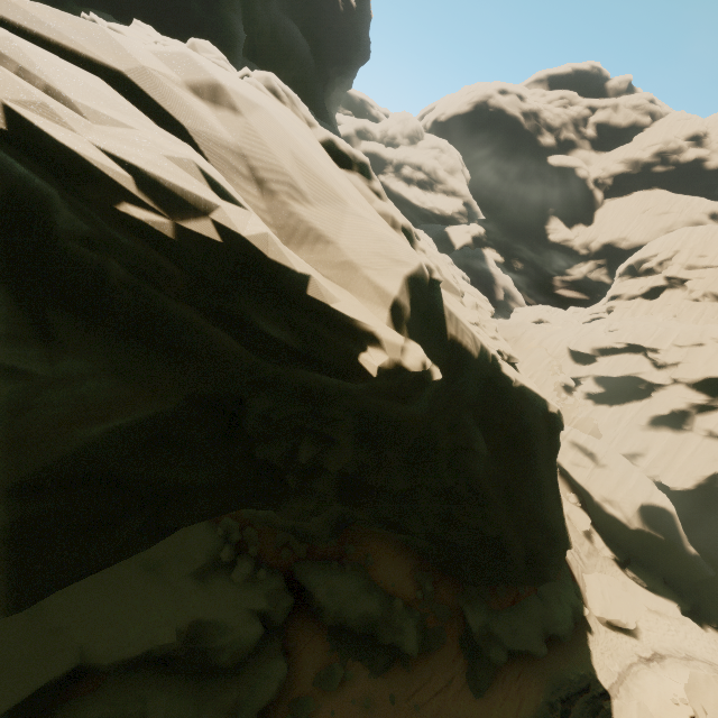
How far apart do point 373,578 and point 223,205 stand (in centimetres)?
1649

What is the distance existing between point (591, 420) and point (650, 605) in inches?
557

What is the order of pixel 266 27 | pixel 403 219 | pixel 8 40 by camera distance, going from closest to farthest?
pixel 8 40, pixel 403 219, pixel 266 27

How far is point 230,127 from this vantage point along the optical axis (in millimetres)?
5855

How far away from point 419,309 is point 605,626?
24.4 metres

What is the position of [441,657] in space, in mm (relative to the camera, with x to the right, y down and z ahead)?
(3521, 12765, 15328)

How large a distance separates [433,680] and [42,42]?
69.5 feet

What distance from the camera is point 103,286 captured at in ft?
16.7

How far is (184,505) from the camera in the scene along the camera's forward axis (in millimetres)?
5766

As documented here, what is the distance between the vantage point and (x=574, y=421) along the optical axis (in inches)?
1303

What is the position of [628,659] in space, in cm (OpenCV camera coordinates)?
(1446, 1608, 1923)

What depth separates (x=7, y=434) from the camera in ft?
12.5

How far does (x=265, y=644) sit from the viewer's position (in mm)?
13578

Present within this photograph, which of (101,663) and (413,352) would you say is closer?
(413,352)

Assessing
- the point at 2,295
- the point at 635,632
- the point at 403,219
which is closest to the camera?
the point at 2,295

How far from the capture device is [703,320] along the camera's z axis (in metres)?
37.5

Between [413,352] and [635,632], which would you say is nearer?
[413,352]

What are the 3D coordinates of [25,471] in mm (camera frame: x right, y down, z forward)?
(-3479, 1175, 3742)

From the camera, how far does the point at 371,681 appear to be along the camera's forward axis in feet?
45.8

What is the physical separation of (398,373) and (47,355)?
4.88 meters

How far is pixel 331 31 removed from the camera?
147 ft

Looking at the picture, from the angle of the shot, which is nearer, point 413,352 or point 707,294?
point 413,352

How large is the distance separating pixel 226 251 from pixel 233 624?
13.5m
